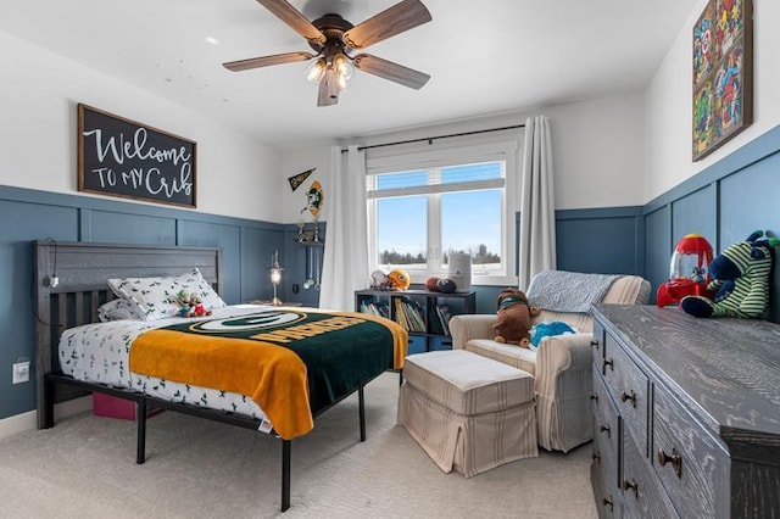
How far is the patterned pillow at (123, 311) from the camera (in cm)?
253.5
